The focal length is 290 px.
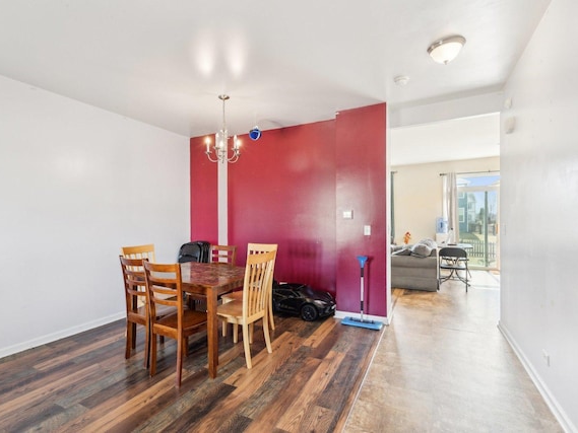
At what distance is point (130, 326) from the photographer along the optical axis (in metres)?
2.59

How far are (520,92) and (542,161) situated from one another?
0.86 meters

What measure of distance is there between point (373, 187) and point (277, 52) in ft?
6.26

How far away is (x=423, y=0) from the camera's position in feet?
6.08

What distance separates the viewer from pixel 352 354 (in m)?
2.74

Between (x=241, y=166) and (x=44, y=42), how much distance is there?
2.79 m

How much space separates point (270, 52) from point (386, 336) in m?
3.01

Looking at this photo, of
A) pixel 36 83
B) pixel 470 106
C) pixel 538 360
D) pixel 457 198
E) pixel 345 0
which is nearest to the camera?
pixel 345 0

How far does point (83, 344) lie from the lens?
2.94 m

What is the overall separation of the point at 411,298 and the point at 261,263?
10.3 feet

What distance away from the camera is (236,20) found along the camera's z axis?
200cm

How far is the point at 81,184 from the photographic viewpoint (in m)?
3.32

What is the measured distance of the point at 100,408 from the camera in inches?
75.9

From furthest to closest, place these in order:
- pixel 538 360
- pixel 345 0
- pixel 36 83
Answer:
pixel 36 83
pixel 538 360
pixel 345 0

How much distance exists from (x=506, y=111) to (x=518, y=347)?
2.29m

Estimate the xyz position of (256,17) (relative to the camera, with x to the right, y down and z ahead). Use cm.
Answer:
(-22, -135, 198)

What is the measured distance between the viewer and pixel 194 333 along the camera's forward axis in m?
2.34

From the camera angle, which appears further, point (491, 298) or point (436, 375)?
point (491, 298)

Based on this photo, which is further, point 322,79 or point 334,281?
point 334,281

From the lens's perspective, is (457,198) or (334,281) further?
(457,198)

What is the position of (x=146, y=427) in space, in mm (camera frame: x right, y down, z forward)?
(-866, 1282, 1747)

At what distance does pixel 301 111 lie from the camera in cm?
373

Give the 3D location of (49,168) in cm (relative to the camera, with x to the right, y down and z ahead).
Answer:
(-256, -51, 303)
